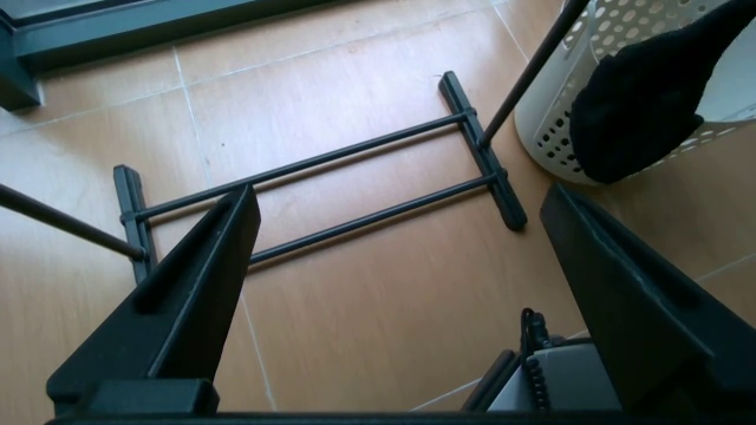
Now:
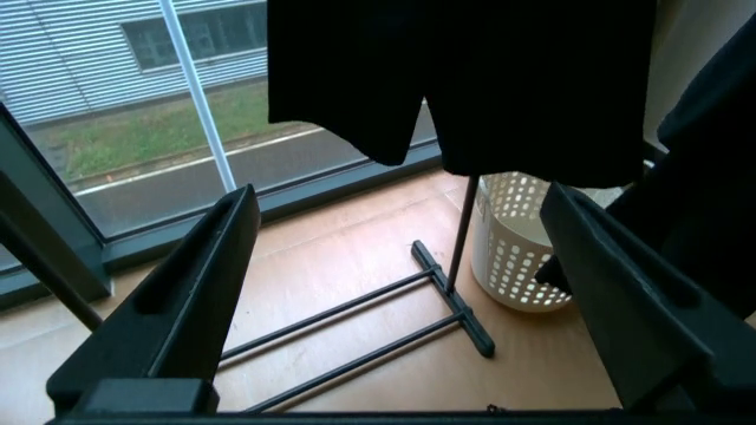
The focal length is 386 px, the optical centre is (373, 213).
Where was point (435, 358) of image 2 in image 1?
[452, 225]
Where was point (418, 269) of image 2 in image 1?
[446, 112]
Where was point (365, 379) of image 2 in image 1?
[365, 241]
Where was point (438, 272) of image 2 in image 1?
[472, 118]
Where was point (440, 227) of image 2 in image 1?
[480, 54]
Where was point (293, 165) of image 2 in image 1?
out of view
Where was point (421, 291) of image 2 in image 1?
[445, 140]
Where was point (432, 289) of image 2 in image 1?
[460, 140]
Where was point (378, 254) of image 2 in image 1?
[396, 84]
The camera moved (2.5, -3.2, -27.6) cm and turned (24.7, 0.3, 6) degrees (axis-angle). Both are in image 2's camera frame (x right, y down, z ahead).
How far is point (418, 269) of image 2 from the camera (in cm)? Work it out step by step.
In image 1: (446, 112)
Lens distortion: small
Without the rotation = (446, 112) rotated by (-24.7, -0.3, -6) degrees = (440, 274)
Shift in x = 440 - 418 = 22 px
Pixels from centre = 440 - 373 = 67 px
Depth = (focal length × move right - pixels from centre × move ahead) / shift = (386 × 2.5 - 67 × (-27.6)) / 22 = (965 - (-1849.2)) / 22 = 2814.2 / 22 = 127.9 cm
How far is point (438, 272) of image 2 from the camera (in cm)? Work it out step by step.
In image 1: (472, 118)
Lens distortion: small
Without the rotation = (472, 118) rotated by (-24.7, -0.3, -6) degrees = (467, 277)
Shift in x = 467 - 438 = 29 px
Pixels from centre = 467 - 373 = 94 px
Depth = (focal length × move right - pixels from centre × move ahead) / shift = (386 × 2.5 - 94 × (-27.6)) / 29 = (965 - (-2594.4)) / 29 = 3559.4 / 29 = 122.7 cm
